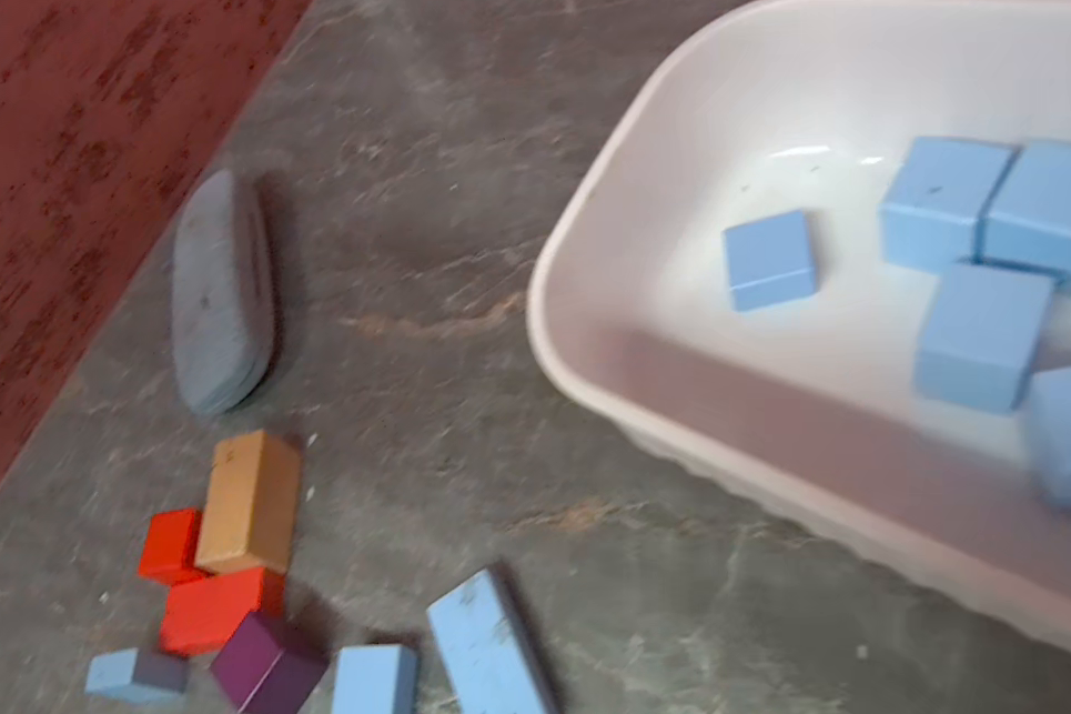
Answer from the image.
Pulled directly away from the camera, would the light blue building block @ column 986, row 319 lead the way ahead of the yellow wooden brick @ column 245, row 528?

No.

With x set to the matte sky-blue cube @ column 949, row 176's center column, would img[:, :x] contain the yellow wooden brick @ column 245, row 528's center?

Yes.

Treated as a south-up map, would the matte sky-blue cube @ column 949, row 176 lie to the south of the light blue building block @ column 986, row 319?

Yes.

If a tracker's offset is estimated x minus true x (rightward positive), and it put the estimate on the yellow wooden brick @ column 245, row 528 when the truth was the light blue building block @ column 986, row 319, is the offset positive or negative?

Negative.

